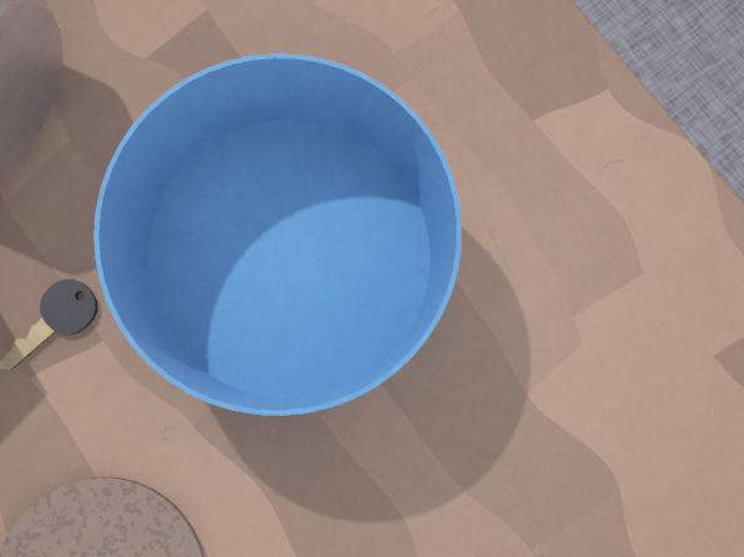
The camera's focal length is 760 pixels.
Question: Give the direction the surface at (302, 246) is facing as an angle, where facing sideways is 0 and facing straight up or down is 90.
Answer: 90 deg.

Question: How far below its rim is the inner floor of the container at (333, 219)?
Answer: 55 millimeters.

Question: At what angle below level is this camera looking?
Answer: 82 deg.

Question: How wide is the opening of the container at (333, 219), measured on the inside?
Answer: 125 millimeters.

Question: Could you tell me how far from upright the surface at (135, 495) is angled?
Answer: 90 deg.

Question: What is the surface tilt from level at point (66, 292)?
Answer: 0 deg.

